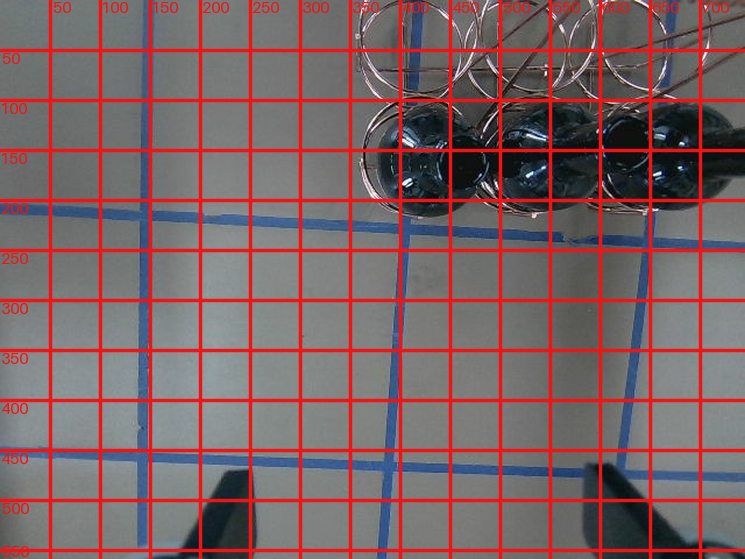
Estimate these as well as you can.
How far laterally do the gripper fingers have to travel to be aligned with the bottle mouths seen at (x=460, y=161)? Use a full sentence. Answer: Lining my fingers up with the bottle mouths seen at (x=460, y=161) takes a sideways move of 0.028 m right.
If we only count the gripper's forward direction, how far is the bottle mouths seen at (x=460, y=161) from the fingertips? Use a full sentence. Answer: The gripper's remaining advance to be level with the bottle mouths seen at (x=460, y=161) is 0.105 m.
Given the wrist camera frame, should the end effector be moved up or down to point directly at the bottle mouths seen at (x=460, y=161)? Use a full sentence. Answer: Judging by the wrist camera, the tool tip reaches alignment with the bottle mouths seen at (x=460, y=161) by moving up.
